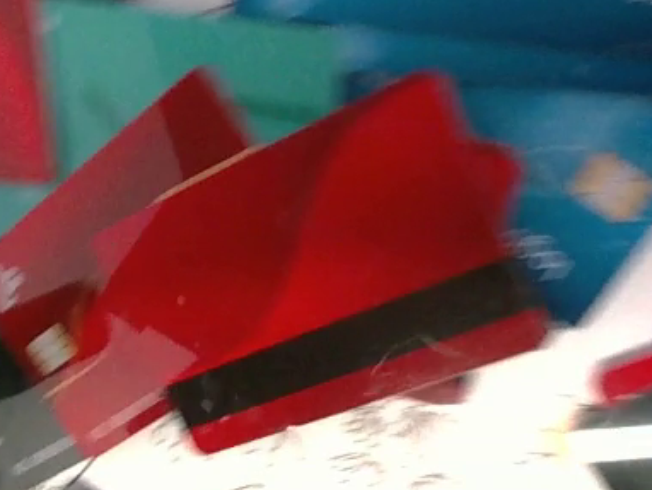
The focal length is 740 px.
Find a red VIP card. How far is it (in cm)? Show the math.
Position in the image: (316, 277)
Endpoints: (264, 149), (355, 405)
Span in pixels = sqrt((355 - 264)**2 + (405 - 149)**2) = 272 px
Actual span ~ 5.3 cm
Depth = focal length * actual span / span in pixels = 740 * 5.3 / 272 = 14.4 cm
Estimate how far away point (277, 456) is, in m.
0.164
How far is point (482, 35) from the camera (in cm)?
12.6
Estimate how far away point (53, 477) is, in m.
0.182
